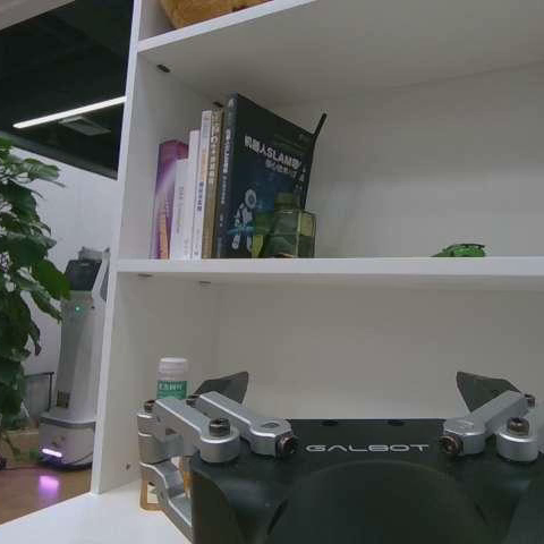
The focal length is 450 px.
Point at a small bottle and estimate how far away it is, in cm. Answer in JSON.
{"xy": [173, 367], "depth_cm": 63.4}
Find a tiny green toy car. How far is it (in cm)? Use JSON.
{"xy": [458, 249], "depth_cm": 50.1}
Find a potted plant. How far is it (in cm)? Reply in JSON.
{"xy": [9, 243], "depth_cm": 209.9}
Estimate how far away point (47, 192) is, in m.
3.775
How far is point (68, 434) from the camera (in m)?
2.592
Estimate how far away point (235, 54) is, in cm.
68.6
